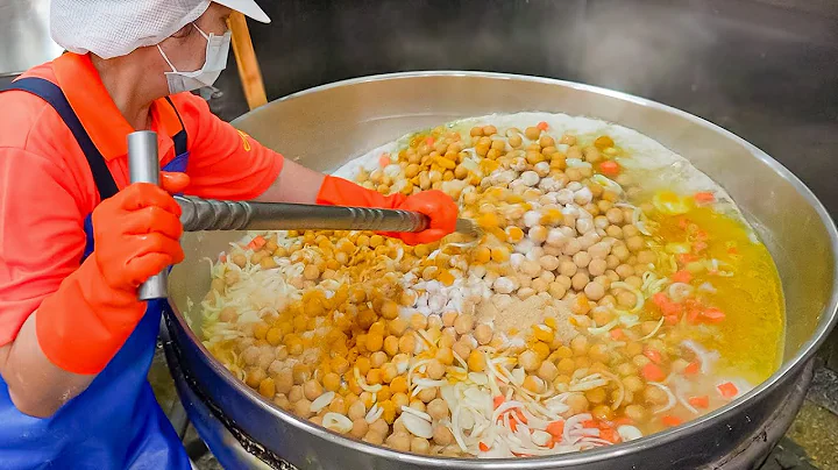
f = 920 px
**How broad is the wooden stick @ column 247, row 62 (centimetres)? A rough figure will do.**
4 cm

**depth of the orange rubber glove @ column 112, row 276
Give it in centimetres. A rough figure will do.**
111 cm

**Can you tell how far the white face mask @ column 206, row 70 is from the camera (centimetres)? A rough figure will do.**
137 cm

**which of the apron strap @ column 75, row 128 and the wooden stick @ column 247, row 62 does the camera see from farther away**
The wooden stick

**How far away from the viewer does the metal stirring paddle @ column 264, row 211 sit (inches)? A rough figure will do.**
50 in

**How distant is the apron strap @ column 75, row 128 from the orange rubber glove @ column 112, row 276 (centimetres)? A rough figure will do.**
29 cm

